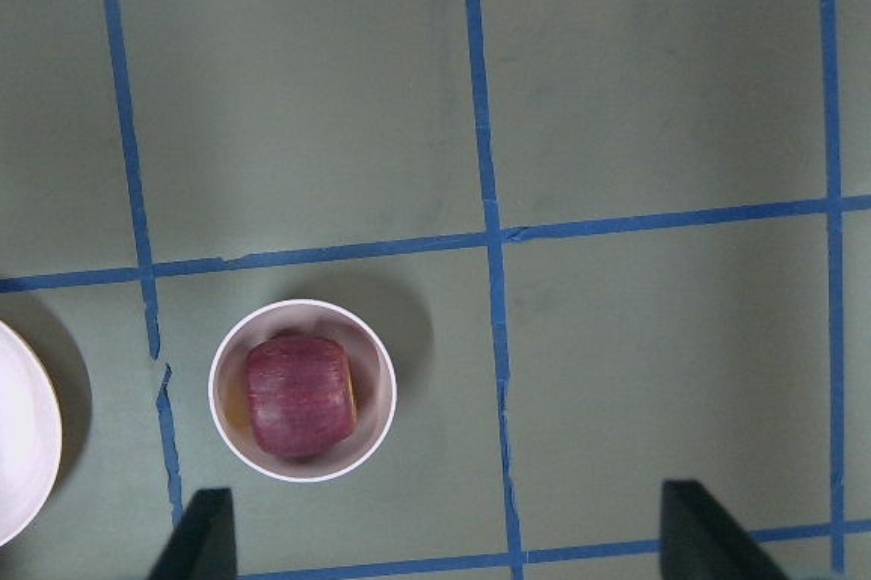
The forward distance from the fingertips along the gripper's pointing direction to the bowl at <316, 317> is 312mm.
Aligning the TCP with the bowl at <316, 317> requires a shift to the left.
